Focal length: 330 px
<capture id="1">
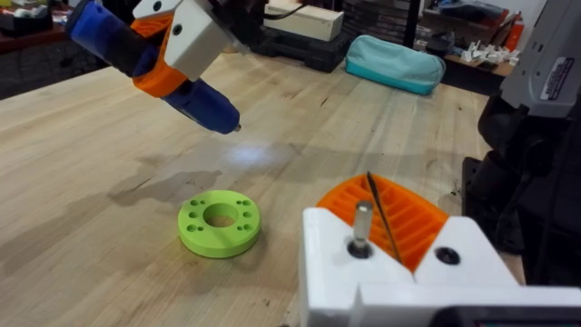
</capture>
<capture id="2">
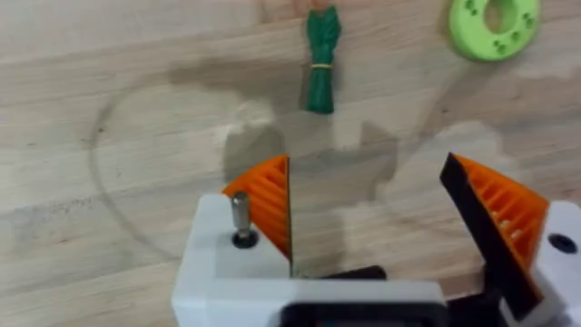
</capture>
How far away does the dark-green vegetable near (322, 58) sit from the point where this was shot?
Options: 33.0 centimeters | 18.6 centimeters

33.0 centimeters

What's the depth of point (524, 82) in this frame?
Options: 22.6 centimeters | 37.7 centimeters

37.7 centimeters

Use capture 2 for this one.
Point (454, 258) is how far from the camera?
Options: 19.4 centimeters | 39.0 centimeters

39.0 centimeters

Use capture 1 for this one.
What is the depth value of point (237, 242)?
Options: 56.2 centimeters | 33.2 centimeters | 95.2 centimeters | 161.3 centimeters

33.2 centimeters

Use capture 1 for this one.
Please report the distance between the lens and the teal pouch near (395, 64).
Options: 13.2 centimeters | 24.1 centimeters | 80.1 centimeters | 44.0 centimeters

80.1 centimeters

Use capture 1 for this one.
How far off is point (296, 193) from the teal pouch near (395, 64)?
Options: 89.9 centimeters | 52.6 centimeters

52.6 centimeters

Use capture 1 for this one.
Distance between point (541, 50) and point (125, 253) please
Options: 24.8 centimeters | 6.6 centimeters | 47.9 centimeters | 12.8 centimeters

47.9 centimeters

